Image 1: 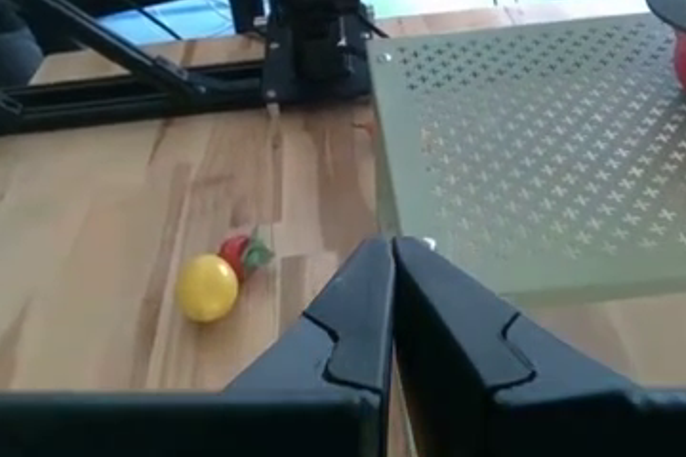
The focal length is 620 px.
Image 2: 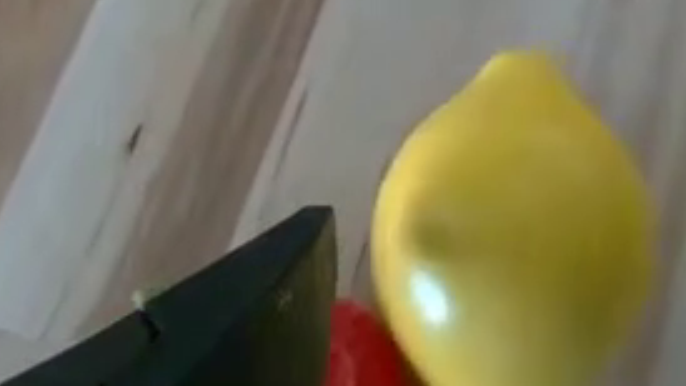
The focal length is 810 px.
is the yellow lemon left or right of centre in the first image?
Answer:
Left
